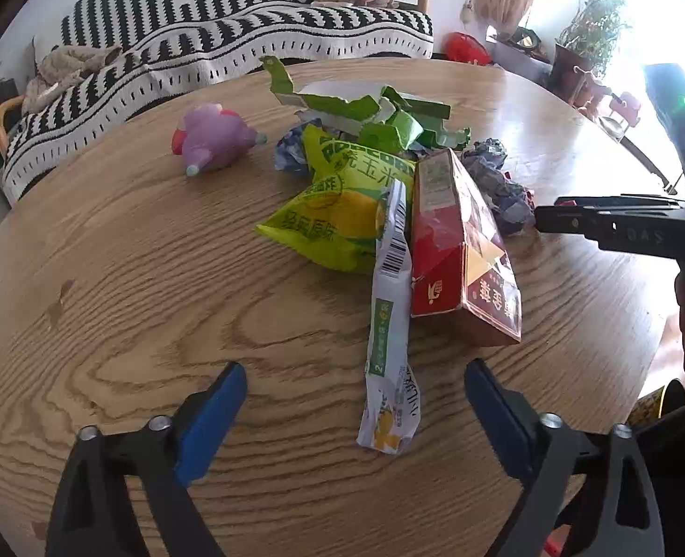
**how far away is the red box seen at (459, 243) from the purple plush toy seen at (216, 138)
Report lengths in millimetres. No need to be exact. Answer in a sentence.**
Measured in 3D, the distance from the purple plush toy seen at (216, 138) to the red box seen at (459, 243) is 170 mm.

**Next, the distance between the spot at pixel (380, 450) and the long white wrapper seen at (391, 355). Report lengths in millimetres. No need to be exact. Answer in a sentence.**
Between the spot at pixel (380, 450) and the long white wrapper seen at (391, 355), the distance is 40 mm.

**Is the red box seen at (459, 243) out past 50 mm from the camera?**
yes

**Depth estimate for the yellow-green popcorn bag seen at (338, 215), please. Report lengths in millimetres. No need to be exact. Answer in a sentence.**
The yellow-green popcorn bag seen at (338, 215) is at a depth of 121 mm.

**Determine whether the long white wrapper seen at (391, 355) is positioned farther from the camera than the round wooden table seen at (141, 271).**
no

**Work out how far the purple plush toy seen at (216, 138) is from the camera's viewpoint. Report lengths in millimetres. No need to be exact. Answer in a sentence.**
The distance from the camera to the purple plush toy seen at (216, 138) is 168 mm.

**how far apart the yellow-green popcorn bag seen at (338, 215) and the round wooden table seen at (141, 271)
Report lengths in millimetres. No need to be exact. Answer in a sentence.**
As the crow flies, the yellow-green popcorn bag seen at (338, 215) to the round wooden table seen at (141, 271) is 125 mm.

**Compute the depth of the spot at pixel (380, 450) in camera coordinates. Report lengths in millimetres. No need to be exact. Answer in a sentence.**
The depth of the spot at pixel (380, 450) is 99 mm.

